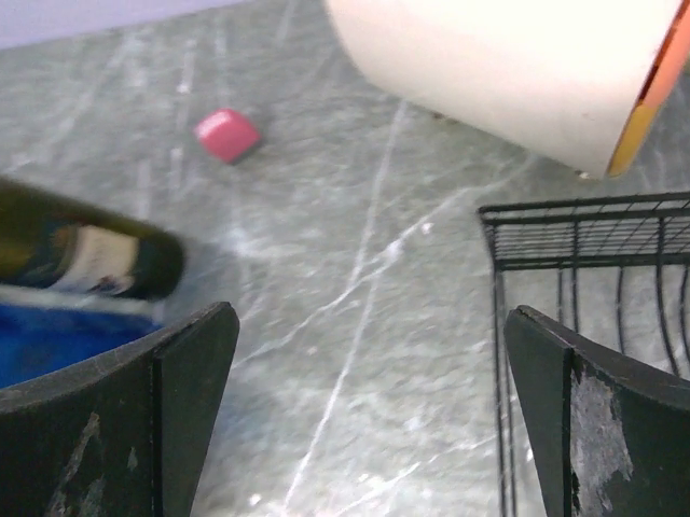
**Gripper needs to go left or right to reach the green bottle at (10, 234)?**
Hmm, left.

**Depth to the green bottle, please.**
Estimated at 294 mm.

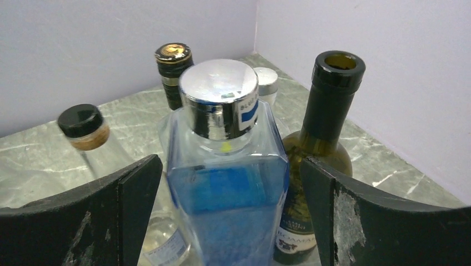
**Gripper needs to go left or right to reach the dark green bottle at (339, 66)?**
Hmm, right.

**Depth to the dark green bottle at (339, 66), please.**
Estimated at 155 mm.

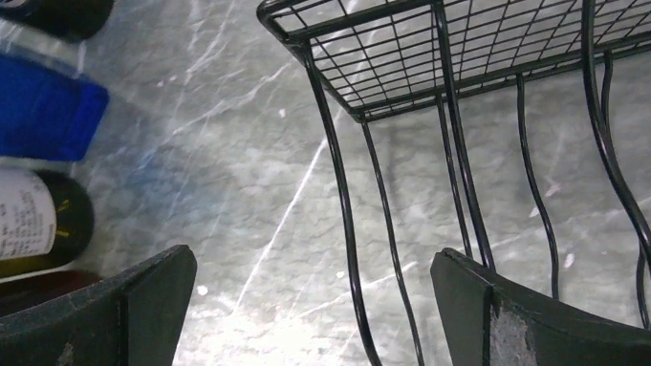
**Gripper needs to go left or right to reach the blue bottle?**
Hmm, left.

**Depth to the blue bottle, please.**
Estimated at 235 mm.

